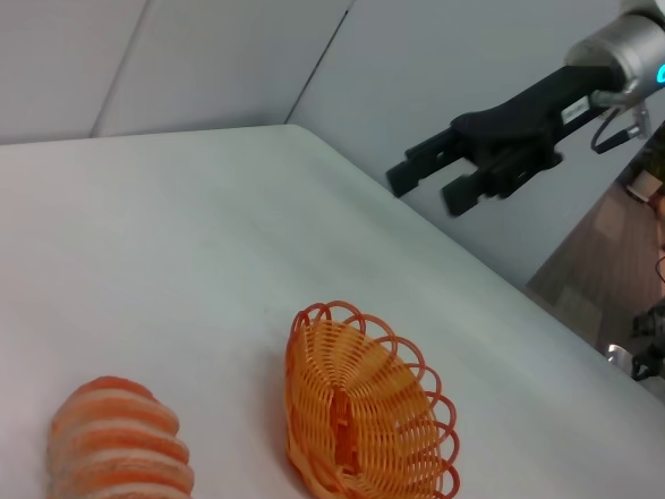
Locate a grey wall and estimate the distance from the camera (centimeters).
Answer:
(450, 51), 88.3 centimeters

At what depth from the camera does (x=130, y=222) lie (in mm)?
557

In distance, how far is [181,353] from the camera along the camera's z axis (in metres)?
0.463

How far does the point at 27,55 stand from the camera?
505 mm

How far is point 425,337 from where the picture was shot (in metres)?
0.666

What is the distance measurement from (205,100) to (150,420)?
0.498m

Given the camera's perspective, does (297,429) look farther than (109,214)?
No

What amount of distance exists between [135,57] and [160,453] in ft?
1.328

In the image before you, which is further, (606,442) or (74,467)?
(606,442)

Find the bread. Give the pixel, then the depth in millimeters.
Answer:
(116, 461), 297 millimeters

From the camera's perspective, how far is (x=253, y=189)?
28.79 inches

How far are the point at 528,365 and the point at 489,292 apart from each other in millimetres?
137

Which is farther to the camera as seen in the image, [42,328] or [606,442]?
[606,442]

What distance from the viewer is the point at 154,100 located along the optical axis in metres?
0.680

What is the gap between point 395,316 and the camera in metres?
0.667

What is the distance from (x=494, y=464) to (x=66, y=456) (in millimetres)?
356

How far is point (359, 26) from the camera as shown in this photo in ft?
3.042

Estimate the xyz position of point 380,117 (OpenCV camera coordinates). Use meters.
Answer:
(0.066, -0.182, 0.954)

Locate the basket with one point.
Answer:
(371, 419)

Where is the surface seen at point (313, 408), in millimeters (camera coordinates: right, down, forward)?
(-12, 102, 442)
